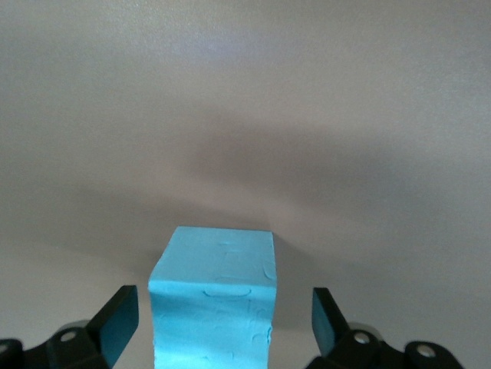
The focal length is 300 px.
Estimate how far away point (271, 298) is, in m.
0.137
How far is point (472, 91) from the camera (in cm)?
16.0
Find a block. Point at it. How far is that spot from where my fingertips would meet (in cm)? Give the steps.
Where the fingertips would meet: at (227, 293), depth ≈ 16.4 cm
Block: at (212, 284), depth ≈ 13.7 cm
Ahead = object depth - fingertip depth = 13.7 - 16.4 = -2.7 cm
Right of the fingertips ≈ -0.6 cm
Down from the fingertips ≈ -1.4 cm
Straight-line distance = √(ahead² + right² + down²) = √((-2.7)² + (-0.6)² + (-1.4)²) = 3.1 cm
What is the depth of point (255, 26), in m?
0.154
